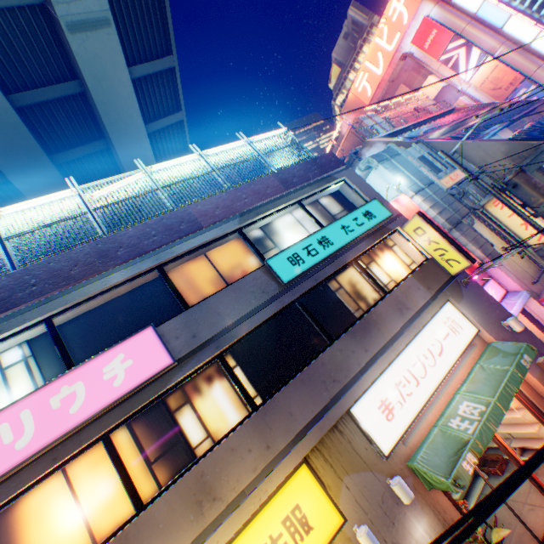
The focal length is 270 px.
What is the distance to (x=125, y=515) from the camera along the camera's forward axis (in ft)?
17.6

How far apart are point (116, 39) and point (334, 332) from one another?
53.0 ft

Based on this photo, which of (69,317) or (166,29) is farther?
(166,29)

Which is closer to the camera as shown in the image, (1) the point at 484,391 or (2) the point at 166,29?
(1) the point at 484,391

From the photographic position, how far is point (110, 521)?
208 inches

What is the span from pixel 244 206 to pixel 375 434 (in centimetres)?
756

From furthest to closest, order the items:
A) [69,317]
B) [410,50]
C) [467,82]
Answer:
[410,50] > [467,82] > [69,317]

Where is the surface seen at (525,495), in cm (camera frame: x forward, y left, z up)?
(794, -741, -651)

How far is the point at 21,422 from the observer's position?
16.8 ft

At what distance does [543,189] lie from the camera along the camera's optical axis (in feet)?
34.3

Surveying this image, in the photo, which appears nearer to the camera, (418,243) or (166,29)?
(418,243)

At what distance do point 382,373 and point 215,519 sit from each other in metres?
5.12

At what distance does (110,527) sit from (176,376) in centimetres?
287

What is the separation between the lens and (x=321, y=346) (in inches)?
318

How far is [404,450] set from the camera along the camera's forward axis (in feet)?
22.3

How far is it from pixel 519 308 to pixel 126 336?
15769 millimetres

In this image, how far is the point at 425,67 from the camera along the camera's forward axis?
33031 mm

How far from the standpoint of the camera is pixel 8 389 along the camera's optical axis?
5.94 metres

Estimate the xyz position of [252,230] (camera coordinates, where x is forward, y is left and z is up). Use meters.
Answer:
(9.65, 0.68, 1.46)

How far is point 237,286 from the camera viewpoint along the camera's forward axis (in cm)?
772

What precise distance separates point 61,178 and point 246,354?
16.1 m

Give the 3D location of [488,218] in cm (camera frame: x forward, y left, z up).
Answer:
(1537, -1222, 305)

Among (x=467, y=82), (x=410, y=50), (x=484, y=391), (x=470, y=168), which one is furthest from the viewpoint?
(x=410, y=50)
